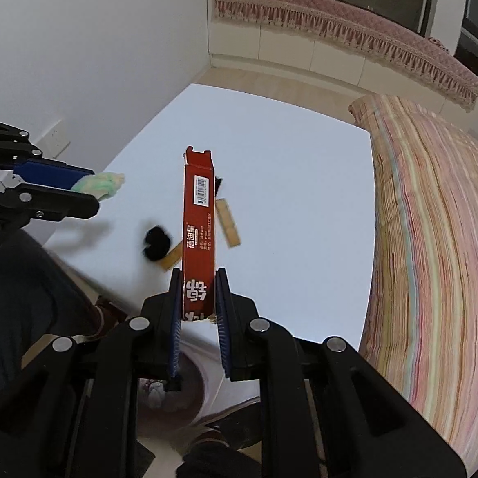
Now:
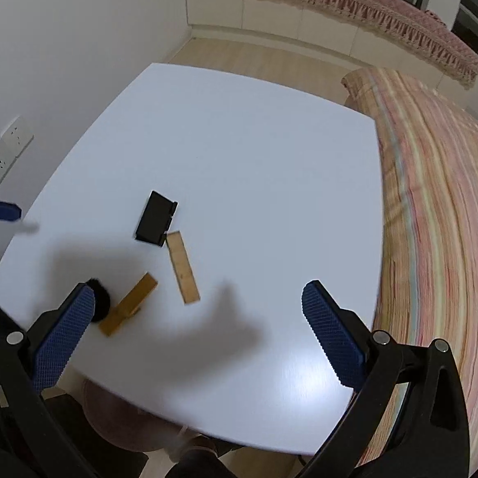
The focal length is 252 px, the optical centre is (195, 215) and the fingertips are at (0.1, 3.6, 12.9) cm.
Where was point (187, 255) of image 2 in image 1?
[230, 214]
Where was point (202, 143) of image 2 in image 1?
[237, 143]
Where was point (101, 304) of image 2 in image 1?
[162, 247]
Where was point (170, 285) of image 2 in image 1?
[218, 232]
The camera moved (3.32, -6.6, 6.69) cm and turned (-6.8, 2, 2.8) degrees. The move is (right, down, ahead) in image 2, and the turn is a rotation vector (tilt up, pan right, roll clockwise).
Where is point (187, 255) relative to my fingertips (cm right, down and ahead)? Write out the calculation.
Match in image 1: (230, 214)
Lens distortion: small
Without the rotation = (230, 214) rotated by (6.8, -2, -2.8) degrees = (220, 183)
Parallax in y = 183 − 255 = -72 px
Pixels from centre = 183 − 215 = -32 px
Depth = (focal length × move down − pixels from centre × move ahead) / parallax = (252 × (-6.6) − (-32) × 6.69) / (-72) = (-1663.2 − (-214.08)) / (-72) = -1449.12 / (-72) = 20.1 cm
Right of the camera = (x − centre x) × depth / focal length = (187 − 195) × 20.1 / 252 = -0.6 cm
Down from the camera = (y − centre y) × depth / focal length = (255 − 215) × 20.1 / 252 = 3.2 cm
Offset = (right, down, depth) − fingertips = (-0.6, 3.2, 20.1) − (0.1, 3.6, 12.9) = (-0.7, -0.4, 7.2) cm
Between the fingers? no
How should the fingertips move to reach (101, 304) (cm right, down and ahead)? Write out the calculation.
Match in image 1: (162, 247)
Lens distortion: too large to triangulate
Estimated depth ≈ 17.1 cm
Right of the camera ≈ -7.0 cm
Down from the camera ≈ 6.6 cm
Offset = (right, down, depth) − fingertips = (-7.0, 6.6, 17.1) − (0.1, 3.6, 12.9) = (-7.1, 3.0, 4.2) cm
Between the fingers? no
